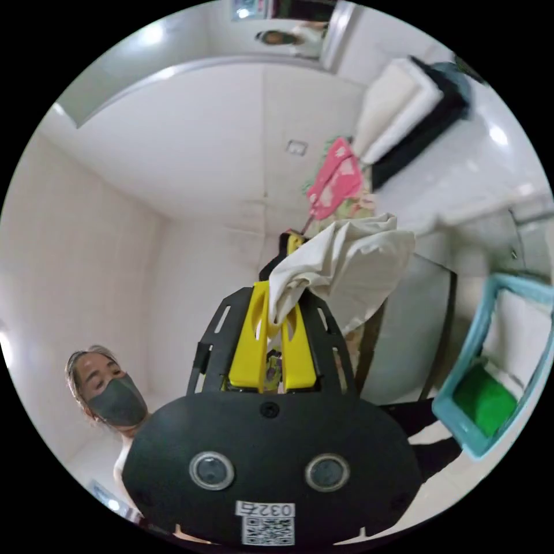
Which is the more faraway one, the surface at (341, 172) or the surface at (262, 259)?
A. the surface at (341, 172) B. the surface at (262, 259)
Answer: B
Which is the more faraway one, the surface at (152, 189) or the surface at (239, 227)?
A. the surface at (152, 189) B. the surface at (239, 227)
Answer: B
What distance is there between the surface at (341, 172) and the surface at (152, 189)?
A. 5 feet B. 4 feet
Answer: A
